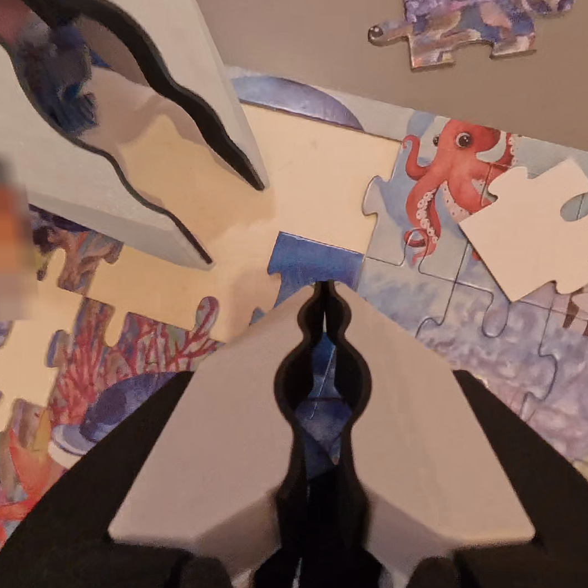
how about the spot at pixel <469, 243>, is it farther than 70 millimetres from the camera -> yes
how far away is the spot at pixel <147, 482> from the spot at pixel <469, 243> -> 13.6 centimetres
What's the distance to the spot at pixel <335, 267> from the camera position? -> 17.0 centimetres
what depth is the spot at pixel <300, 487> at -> 7.3 centimetres
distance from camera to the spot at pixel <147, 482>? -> 7.0 centimetres
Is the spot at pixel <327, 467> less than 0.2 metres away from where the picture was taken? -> yes
